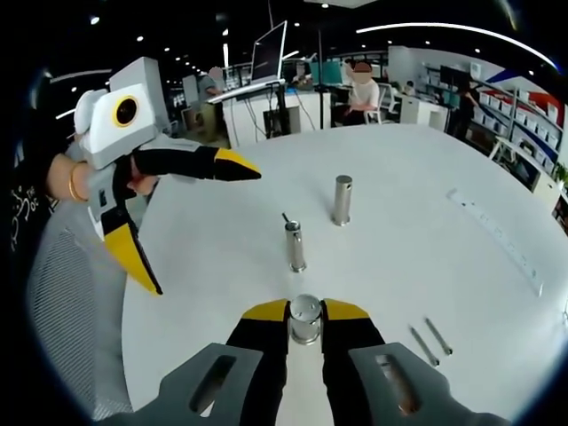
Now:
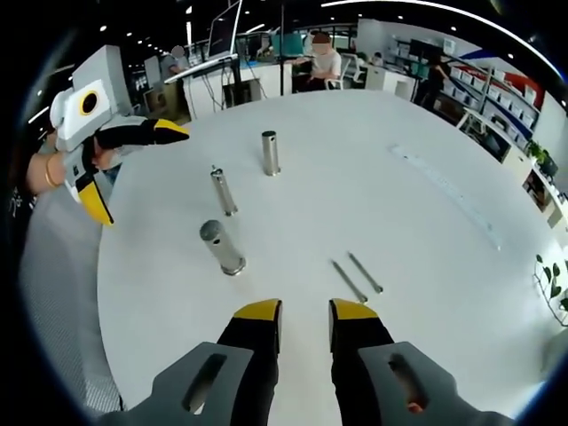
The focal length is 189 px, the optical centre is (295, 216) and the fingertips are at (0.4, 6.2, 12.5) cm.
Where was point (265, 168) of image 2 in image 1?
[334, 216]
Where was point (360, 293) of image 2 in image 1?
[433, 356]
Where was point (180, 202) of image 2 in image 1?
[234, 246]
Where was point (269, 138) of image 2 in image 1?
[344, 185]
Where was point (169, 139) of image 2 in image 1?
[234, 176]
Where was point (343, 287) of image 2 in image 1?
[419, 350]
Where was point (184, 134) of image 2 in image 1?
[254, 172]
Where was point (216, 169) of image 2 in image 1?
[292, 224]
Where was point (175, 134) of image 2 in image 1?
[241, 170]
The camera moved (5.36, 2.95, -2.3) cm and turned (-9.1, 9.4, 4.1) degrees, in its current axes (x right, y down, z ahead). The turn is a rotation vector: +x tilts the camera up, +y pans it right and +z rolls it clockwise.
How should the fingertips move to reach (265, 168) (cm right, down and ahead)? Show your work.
Match in image 1: (334, 216)
Lens distortion: small
With the camera's turn undone = (334, 216) rotated by (9.1, -9.4, -4.1) degrees = (302, 184)
Disparity in x = 302 − 265 = 37 px
Pixels from centre = 302 − 295 = 7 px
Depth = (focal length × move right − pixels from centre × move ahead) / disparity = (189 × 5.36 − 7 × (-2.3)) / 37 = (1013.04 − (-16.1)) / 37 = 1029.14 / 37 = 27.8 cm
Right of the camera ≈ -4.5 cm
Down from the camera ≈ -7.4 cm
From the fingertips = (right, down, depth) − fingertips = (-4.5, -7.4, 27.8) − (0.4, 6.2, 12.5) = (-4.9, -13.6, 15.3) cm
Would the fingertips close on that exact spot? no
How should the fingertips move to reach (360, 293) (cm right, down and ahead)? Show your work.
Match in image 1: (433, 356)
Lens distortion: too large to triangulate
Depth by eye ≈ 16.3 cm
Right of the camera ≈ 6.3 cm
Down from the camera ≈ 7.4 cm
From the fingertips = (right, down, depth) − fingertips = (6.3, 7.4, 16.3) − (0.4, 6.2, 12.5) = (5.9, 1.2, 3.8) cm
Would the fingertips close on that exact spot? no
